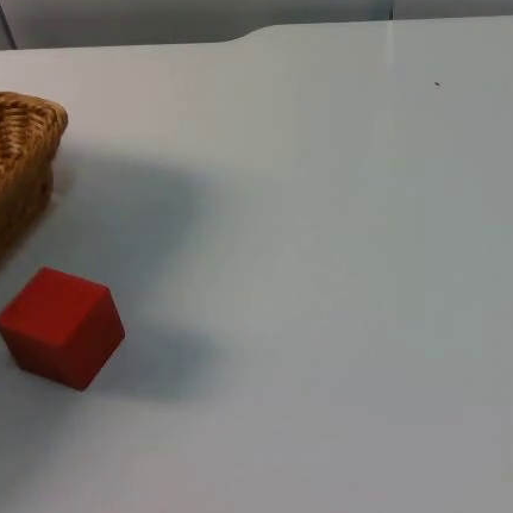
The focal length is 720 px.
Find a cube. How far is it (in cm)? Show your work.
Location: (62, 327)
Opposite edges: (18, 293), (107, 360)
Size in pixels = sqrt((107 - 18)**2 + (360 - 293)**2) = 111 px
Actual size ~ 6.8 cm
Distance = focal length * actual size / size in pixels = 720 * 6.8 / 111 = 44.1 cm
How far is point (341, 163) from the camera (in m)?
0.607
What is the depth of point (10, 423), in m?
0.448
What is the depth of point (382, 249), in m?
0.538
